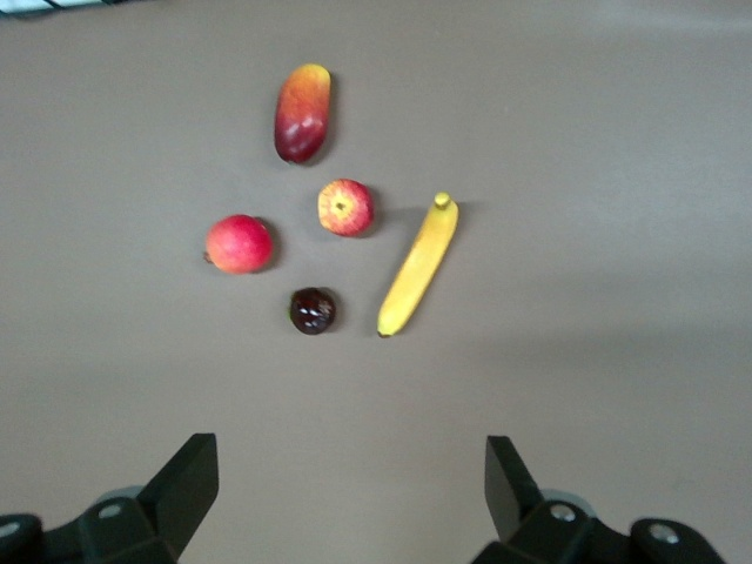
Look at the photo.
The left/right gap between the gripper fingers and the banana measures 60 millimetres right.
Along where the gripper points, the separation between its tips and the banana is 395 millimetres.
